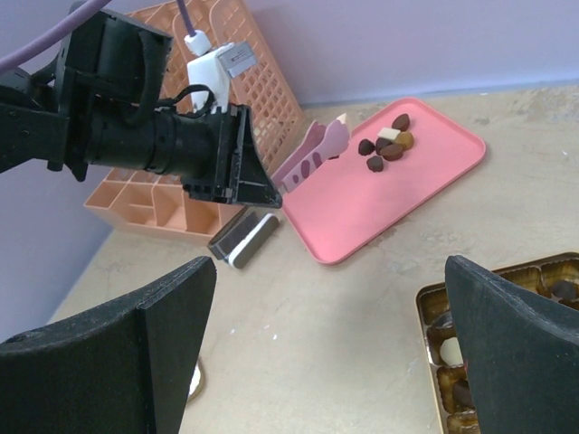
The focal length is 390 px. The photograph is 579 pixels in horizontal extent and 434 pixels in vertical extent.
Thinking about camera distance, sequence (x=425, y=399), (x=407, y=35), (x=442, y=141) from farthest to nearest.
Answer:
(x=407, y=35) → (x=442, y=141) → (x=425, y=399)

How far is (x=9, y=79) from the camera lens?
290 mm

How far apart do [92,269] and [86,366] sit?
2.672 ft

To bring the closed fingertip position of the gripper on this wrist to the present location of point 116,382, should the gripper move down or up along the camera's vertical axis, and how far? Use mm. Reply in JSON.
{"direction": "down", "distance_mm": 17}

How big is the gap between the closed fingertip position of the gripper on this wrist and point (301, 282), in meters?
0.422

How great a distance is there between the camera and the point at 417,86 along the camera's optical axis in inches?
27.73

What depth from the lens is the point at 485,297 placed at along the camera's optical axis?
104mm

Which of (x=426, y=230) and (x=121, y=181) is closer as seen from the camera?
(x=426, y=230)

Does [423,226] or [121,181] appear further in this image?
[121,181]

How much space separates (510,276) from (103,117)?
0.405m

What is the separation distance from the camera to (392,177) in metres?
0.600

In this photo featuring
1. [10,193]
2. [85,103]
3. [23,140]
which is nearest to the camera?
[23,140]

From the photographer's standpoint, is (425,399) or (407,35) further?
(407,35)

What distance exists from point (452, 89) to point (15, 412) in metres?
0.738

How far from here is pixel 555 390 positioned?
2.76 inches

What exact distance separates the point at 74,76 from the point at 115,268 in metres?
0.551

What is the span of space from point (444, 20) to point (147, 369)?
2.168ft

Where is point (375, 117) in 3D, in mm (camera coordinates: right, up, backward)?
(155, 177, -692)

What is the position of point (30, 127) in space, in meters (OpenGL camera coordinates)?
(-0.177, 0.062, -0.290)

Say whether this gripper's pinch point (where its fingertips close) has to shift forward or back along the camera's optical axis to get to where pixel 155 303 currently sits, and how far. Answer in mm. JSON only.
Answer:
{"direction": "back", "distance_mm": 45}

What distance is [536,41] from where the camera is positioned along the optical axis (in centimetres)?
55.7

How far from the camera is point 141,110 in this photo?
33.0 centimetres

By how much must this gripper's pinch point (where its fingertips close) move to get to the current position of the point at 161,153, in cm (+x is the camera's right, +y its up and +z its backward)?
(-12.4, 7.3, -20.5)

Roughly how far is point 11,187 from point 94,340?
82.6cm

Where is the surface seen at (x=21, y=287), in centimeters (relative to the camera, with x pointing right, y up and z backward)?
(-49.6, -13.1, -78.3)

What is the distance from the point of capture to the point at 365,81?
2.435ft

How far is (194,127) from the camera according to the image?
1.225ft
